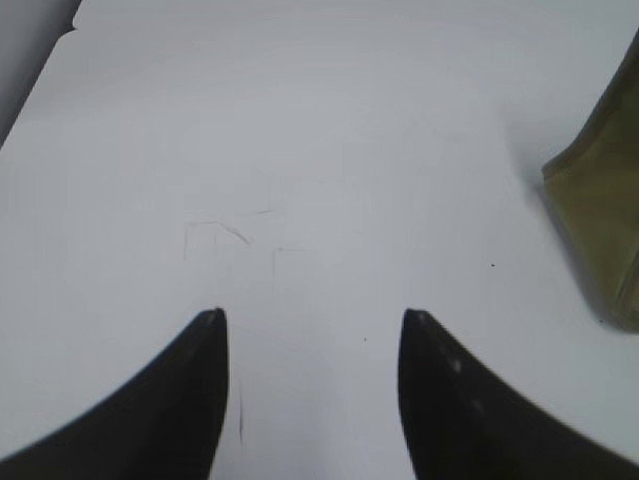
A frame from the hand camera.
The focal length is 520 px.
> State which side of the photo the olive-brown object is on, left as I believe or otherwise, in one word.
Right
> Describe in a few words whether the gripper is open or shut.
Open, fingers apart
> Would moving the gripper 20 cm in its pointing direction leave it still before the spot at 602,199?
yes
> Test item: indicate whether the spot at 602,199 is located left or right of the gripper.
right
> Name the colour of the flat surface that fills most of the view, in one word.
White
